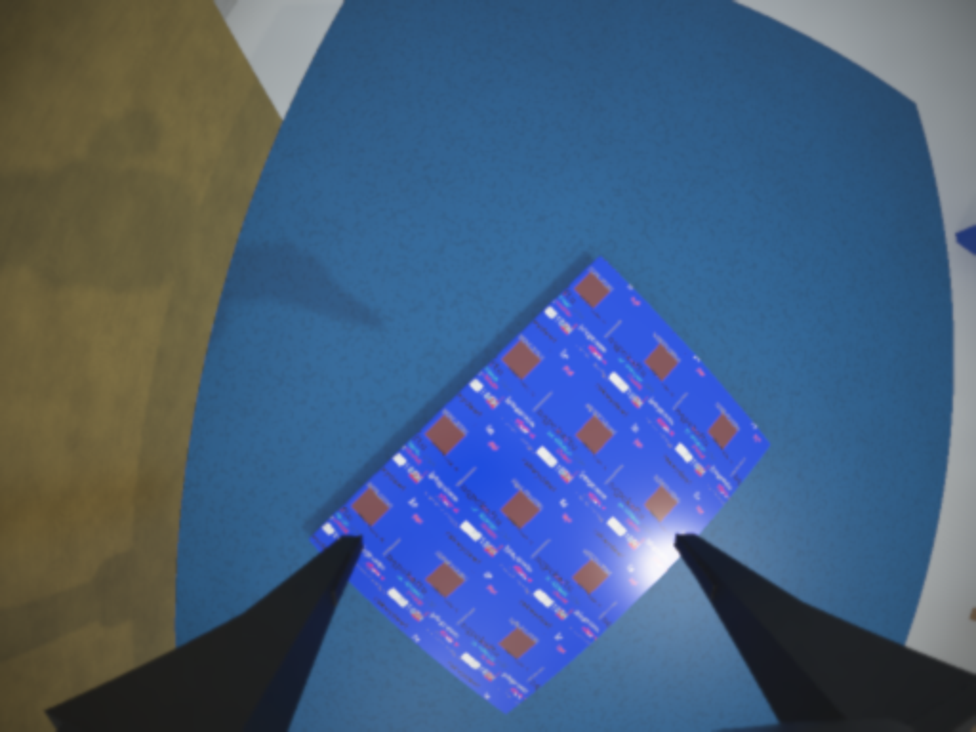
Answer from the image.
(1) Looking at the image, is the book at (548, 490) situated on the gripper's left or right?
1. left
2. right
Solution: 2
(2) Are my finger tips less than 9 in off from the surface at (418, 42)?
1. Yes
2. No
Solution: 2
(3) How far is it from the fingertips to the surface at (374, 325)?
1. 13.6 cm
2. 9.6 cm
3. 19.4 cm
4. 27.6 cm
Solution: 3
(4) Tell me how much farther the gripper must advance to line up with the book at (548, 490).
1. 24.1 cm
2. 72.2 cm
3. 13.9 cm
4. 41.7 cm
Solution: 3
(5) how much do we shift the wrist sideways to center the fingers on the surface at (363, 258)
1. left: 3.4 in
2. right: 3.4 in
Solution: 1
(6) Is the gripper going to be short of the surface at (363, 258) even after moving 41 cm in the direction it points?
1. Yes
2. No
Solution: 2
